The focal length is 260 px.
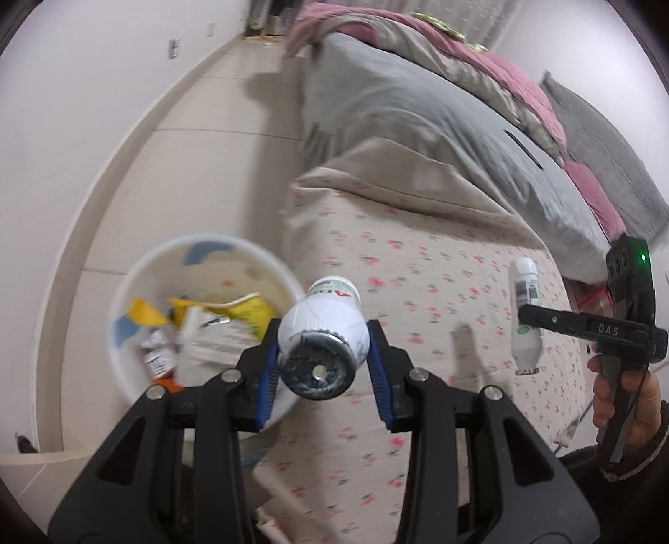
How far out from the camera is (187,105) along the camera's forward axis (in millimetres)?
818

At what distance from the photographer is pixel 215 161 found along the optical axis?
695 millimetres

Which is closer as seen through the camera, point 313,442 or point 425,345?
point 313,442

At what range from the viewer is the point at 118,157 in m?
0.517

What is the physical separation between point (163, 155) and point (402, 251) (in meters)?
0.781

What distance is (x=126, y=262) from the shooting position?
470mm

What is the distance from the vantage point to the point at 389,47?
653 millimetres

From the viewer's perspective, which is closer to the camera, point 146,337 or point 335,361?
point 335,361

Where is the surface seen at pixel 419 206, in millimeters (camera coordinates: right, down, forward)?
(120, -73, 307)

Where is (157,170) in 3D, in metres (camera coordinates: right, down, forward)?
(-0.499, -0.281, 0.617)

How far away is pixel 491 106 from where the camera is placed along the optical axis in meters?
0.827

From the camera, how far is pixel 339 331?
98 mm

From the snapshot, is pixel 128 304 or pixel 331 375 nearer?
pixel 331 375

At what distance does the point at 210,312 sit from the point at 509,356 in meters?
0.361

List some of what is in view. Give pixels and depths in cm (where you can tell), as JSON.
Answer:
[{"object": "small white drink bottle", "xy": [321, 331], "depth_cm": 9.6}, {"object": "grey duvet", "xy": [418, 117], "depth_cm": 24.3}, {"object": "white trash bin", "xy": [137, 285], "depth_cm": 19.3}, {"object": "white wall", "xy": [62, 105]}]

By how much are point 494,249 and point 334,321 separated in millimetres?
373

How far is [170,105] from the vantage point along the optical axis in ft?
2.514

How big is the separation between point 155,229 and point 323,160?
0.433 meters
